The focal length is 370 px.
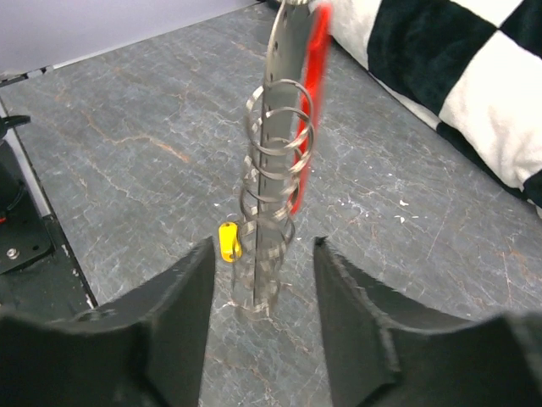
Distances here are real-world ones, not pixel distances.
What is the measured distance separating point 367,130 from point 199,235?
0.927ft

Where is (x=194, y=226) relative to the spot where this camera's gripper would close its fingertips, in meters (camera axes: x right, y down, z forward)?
(-0.085, 0.009, 0.268)

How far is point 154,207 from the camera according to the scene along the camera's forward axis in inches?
16.97

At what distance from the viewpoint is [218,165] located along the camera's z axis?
47.2 cm

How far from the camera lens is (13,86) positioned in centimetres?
54.7

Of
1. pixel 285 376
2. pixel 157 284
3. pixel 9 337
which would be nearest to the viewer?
pixel 9 337

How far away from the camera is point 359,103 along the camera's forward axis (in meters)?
0.56

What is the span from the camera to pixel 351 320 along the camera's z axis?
8.3 cm

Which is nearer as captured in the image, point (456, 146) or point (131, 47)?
point (456, 146)

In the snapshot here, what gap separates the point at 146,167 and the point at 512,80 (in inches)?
17.37

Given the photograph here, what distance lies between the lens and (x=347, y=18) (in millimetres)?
543

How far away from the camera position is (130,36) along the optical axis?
69.8cm

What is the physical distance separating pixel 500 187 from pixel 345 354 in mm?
477

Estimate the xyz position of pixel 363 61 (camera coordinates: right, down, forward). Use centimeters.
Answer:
(14.7, -22.5, 58.1)

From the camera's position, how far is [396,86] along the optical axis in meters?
0.54

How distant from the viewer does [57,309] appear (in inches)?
13.88

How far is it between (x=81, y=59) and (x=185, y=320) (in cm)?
64.4

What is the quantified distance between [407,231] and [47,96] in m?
0.54

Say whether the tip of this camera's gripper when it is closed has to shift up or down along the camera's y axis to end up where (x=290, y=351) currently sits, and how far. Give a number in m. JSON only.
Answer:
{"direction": "down", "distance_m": 0.122}

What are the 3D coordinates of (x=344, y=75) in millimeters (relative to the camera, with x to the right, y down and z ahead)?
(119, -207, 596)

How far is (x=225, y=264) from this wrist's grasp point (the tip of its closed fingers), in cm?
25.2

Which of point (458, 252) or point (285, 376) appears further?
point (458, 252)

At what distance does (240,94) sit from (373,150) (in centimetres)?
21.5

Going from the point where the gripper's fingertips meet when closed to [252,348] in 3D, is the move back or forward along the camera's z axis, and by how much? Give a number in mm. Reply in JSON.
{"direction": "forward", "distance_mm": 193}

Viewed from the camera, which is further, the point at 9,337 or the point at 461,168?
the point at 461,168

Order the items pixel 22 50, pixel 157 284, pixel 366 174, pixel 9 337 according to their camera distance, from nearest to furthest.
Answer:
pixel 9 337, pixel 157 284, pixel 366 174, pixel 22 50

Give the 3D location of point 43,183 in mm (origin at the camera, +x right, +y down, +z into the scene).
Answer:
(-279, -24, 444)
